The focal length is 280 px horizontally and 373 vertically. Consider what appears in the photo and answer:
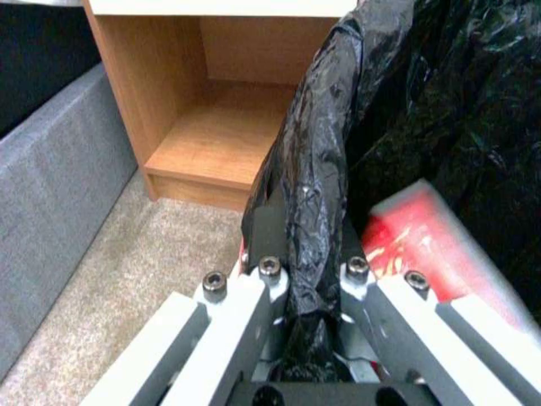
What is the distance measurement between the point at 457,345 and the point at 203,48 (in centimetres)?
77.0

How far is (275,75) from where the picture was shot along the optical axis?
2.421 feet

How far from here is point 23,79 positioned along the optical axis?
1.400 feet

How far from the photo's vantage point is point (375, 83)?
0.125 metres

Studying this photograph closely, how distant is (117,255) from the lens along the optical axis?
1.685 ft

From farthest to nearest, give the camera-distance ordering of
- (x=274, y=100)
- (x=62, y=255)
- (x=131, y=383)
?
(x=274, y=100) → (x=62, y=255) → (x=131, y=383)

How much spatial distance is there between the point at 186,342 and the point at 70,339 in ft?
1.533

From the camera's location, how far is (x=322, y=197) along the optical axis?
0.097m

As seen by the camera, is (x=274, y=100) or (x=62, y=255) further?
(x=274, y=100)

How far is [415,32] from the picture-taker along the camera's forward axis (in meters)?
0.142

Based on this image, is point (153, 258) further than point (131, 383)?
Yes

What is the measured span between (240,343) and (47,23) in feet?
1.883

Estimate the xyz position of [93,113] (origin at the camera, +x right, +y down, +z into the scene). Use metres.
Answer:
(-0.334, -0.126, 0.516)

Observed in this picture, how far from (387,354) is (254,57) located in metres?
0.721

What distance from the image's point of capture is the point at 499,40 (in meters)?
0.157

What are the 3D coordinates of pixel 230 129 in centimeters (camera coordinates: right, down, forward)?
(-8.7, -12.1, 61.2)

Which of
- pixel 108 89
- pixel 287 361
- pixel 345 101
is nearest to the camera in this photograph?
pixel 287 361

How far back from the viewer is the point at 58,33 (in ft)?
1.525

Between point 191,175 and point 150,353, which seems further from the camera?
point 191,175

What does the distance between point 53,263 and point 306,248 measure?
516mm

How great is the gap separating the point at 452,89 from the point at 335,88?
106mm

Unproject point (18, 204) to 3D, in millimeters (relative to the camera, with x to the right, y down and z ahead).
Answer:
(-362, 3, 392)

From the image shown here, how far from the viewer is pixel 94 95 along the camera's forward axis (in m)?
0.518
